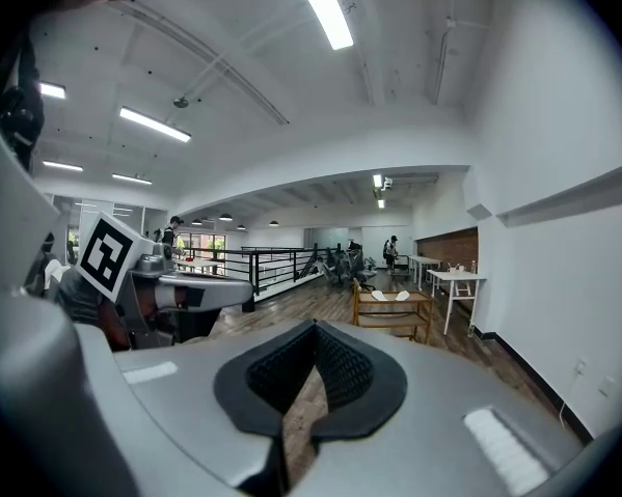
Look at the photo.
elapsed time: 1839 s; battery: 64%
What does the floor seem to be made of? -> It seems to be made of wood or wood-look planks.
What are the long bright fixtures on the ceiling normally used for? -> They are used to light up the room.
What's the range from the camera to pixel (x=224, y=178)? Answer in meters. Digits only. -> 3.23
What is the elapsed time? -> 1839 s
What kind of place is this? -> A large indoor workspace
